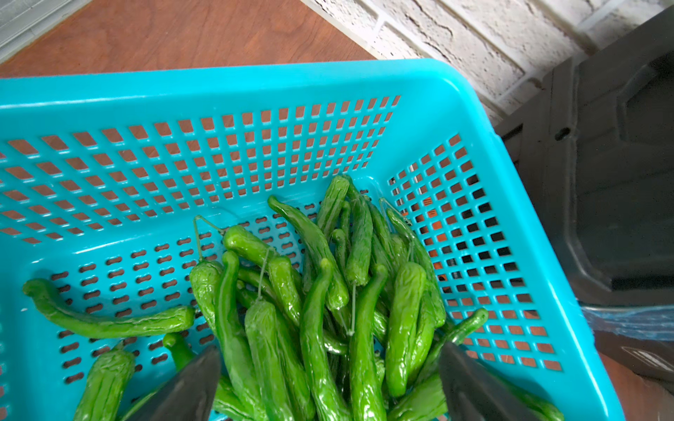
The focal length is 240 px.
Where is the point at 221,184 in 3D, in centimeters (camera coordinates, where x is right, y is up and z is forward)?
(-8.4, 2.2, 17.8)

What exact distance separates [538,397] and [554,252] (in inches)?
3.68

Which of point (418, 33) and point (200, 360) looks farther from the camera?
point (418, 33)

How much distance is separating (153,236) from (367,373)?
184mm

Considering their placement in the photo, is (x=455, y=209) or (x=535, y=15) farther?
(x=535, y=15)

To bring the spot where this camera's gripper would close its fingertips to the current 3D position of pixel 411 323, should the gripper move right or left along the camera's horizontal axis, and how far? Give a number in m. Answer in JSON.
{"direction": "right", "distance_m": 0.058}

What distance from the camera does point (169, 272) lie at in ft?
0.603

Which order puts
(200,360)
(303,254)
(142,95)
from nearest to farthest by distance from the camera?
(200,360), (142,95), (303,254)

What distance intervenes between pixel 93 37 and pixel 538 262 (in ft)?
1.273

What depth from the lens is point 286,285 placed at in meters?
0.171

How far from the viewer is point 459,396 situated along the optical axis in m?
0.080

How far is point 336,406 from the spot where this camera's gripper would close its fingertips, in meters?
0.076

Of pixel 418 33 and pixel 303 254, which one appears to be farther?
pixel 418 33

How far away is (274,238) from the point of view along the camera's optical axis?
0.210 metres

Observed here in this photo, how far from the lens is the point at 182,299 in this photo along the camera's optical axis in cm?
17.9

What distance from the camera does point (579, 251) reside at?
15.0 centimetres

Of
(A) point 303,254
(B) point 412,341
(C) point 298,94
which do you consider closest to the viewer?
(C) point 298,94

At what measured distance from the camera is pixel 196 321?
0.178 m

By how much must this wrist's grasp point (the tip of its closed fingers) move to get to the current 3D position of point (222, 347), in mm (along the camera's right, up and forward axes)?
(-73, -31, 61)

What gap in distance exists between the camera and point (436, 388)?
0.162m

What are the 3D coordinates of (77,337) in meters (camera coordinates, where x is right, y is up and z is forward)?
(-0.170, -0.076, 0.157)

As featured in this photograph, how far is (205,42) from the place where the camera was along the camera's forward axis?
236 millimetres

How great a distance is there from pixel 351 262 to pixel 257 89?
12.9cm

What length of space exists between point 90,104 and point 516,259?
0.803 ft

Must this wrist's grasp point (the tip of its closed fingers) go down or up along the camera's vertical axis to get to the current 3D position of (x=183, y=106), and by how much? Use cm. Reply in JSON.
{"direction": "up", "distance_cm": 10.0}

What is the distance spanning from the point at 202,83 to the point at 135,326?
0.486 ft

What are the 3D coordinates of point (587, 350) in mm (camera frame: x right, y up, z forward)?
(154, -76, 142)
